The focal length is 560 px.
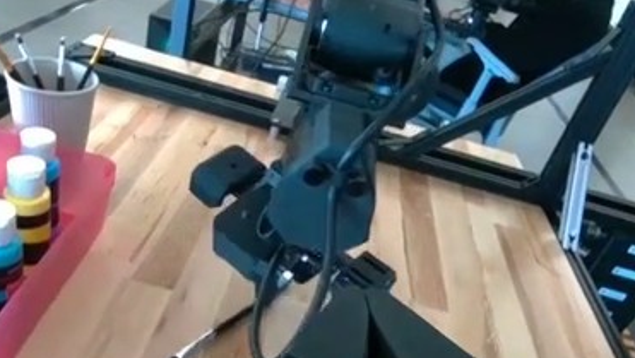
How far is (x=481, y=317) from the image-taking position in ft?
1.851

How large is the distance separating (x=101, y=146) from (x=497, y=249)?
1.639ft

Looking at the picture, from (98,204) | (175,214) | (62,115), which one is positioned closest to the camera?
(98,204)

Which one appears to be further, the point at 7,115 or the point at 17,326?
the point at 7,115

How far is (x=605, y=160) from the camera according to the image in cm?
363.2

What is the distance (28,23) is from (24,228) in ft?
10.782

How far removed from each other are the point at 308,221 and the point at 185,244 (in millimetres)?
254

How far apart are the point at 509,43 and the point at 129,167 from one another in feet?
4.856

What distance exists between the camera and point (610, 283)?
0.867 metres

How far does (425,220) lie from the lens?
71.2 cm

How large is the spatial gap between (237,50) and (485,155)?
7.058 ft

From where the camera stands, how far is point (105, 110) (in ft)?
2.435

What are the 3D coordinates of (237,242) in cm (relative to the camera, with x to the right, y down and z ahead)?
(-5.4, 4.3, 37.0)

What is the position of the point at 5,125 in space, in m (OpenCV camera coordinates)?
(-0.363, -0.061, 0.646)

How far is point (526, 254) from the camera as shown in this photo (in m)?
0.704

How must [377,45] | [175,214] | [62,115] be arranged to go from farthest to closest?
[175,214]
[62,115]
[377,45]

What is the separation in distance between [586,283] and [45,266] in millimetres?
605

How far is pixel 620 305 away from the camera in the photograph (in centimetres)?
88.3

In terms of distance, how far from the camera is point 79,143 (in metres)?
0.563

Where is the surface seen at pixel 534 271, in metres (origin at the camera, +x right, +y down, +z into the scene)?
(0.265, 0.113, 0.671)

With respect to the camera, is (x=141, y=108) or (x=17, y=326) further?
(x=141, y=108)

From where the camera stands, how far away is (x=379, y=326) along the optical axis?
0.087 m

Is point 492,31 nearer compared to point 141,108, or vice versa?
point 141,108
